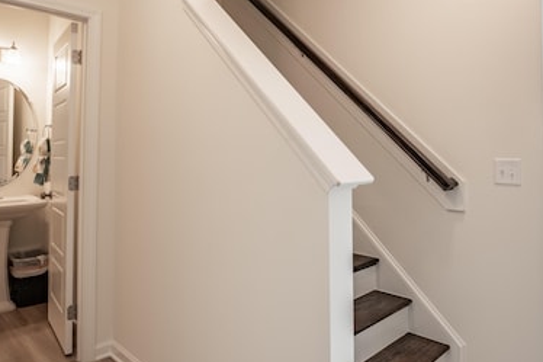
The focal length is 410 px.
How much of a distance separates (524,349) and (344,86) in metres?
1.74

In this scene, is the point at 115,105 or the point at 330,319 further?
the point at 115,105

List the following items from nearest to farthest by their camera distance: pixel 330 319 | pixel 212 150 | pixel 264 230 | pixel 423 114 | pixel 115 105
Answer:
1. pixel 330 319
2. pixel 264 230
3. pixel 212 150
4. pixel 423 114
5. pixel 115 105

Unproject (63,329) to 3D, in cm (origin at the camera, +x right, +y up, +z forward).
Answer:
(-123, -90, 271)

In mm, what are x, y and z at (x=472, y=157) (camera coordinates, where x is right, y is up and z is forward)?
(1042, 120, 1969)

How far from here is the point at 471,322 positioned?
1.99 m

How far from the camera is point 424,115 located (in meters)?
2.18

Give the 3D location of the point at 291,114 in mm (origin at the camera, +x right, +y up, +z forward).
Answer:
(80, 236, 1451)

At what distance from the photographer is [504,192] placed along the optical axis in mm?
1850

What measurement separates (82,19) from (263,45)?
1.27 metres

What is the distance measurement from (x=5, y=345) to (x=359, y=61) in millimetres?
2922

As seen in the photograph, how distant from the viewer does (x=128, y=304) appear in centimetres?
252

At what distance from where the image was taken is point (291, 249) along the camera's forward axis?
4.69 ft

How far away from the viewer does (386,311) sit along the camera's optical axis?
2.11 meters

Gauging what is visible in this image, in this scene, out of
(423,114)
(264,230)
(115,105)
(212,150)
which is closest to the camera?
(264,230)

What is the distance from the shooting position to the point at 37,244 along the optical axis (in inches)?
162

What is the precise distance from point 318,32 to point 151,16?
110cm

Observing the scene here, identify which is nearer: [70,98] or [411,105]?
[411,105]

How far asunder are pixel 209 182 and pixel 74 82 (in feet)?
4.49

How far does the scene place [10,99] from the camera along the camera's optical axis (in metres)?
3.99

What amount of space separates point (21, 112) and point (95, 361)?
2.48 m

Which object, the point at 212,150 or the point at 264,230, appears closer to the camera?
the point at 264,230

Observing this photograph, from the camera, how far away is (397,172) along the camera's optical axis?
233cm
